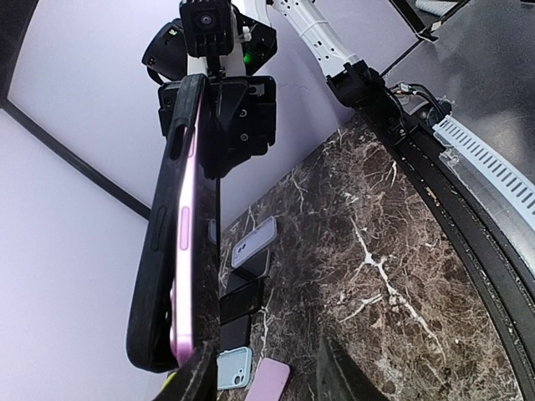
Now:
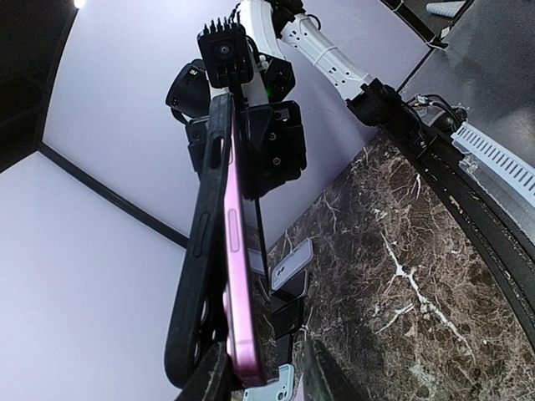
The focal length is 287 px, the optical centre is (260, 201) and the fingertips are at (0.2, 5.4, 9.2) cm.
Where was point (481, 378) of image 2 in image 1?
[451, 378]
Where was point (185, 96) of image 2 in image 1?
[163, 56]
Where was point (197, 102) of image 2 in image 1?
[175, 63]
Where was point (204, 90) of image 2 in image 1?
[182, 53]
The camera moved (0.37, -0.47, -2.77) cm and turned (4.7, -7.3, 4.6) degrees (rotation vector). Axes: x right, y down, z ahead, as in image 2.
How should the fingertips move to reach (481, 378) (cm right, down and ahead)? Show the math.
Same point in image 1: (451, 378)
Lens distortion: too large to triangulate
Depth by eye ≈ 18.5 cm
Right of the camera ≈ 21.8 cm
Down from the camera ≈ 17.5 cm
From the fingertips = (right, down, depth) - fingertips = (21.8, 17.5, 18.5) - (0.2, 5.4, 9.2) = (21.6, 12.1, 9.3) cm
Would closing now pinch that exact spot? no
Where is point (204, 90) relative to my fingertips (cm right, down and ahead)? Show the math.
Same point in image 1: (182, 53)
Lens distortion: too large to triangulate
Depth by eye ≈ 28.7 cm
Right of the camera ≈ -6.0 cm
Down from the camera ≈ -11.8 cm
From the fingertips = (right, down, depth) - fingertips = (-6.0, -11.8, 28.7) - (0.2, 5.4, 9.2) = (-6.2, -17.2, 19.5) cm
Would closing now pinch that exact spot? no
